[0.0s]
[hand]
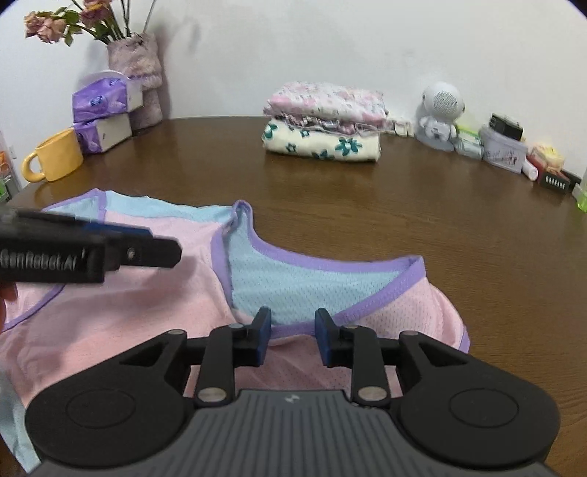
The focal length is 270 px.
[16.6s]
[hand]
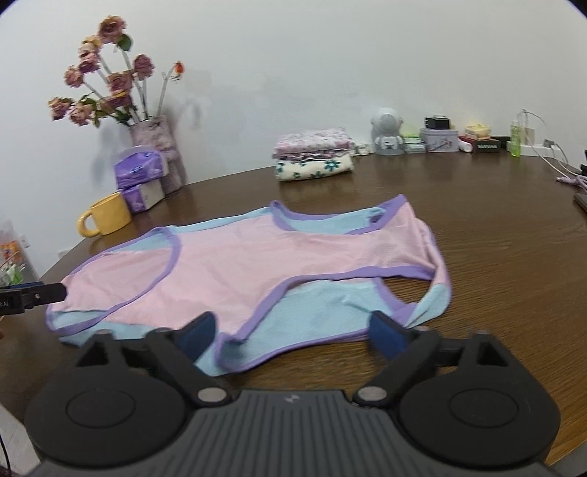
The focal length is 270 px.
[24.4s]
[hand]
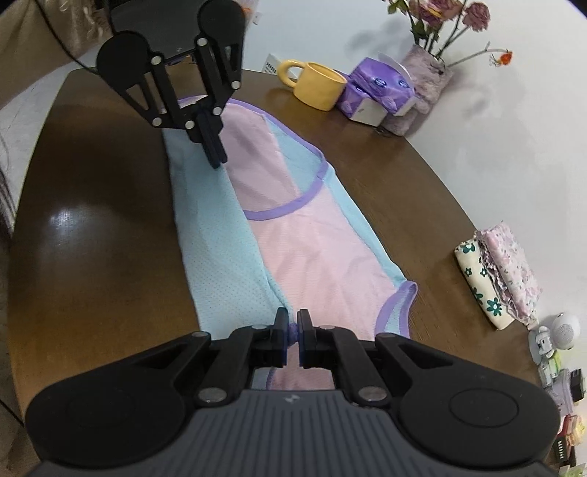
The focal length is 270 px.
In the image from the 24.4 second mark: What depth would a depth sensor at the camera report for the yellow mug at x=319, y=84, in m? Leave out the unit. 0.476
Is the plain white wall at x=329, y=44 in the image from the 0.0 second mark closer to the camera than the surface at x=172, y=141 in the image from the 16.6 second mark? yep
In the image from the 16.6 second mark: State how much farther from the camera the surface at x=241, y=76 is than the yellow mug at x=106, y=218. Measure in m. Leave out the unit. 0.139
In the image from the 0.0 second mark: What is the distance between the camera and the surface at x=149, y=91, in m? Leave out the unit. 0.499
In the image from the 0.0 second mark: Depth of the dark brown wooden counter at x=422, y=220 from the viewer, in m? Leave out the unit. 0.265
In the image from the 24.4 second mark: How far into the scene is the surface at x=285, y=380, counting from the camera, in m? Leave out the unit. 0.194
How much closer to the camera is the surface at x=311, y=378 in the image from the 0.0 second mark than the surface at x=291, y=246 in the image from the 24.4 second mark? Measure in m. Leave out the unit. 0.144
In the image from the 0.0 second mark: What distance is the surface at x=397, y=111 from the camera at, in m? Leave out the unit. 0.494
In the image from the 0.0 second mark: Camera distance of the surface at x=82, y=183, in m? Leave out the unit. 0.343
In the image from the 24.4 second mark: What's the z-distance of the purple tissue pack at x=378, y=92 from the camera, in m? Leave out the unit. 0.487
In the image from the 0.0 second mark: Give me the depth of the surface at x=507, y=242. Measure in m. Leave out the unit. 0.240
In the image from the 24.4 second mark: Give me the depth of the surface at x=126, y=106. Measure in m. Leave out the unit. 0.304
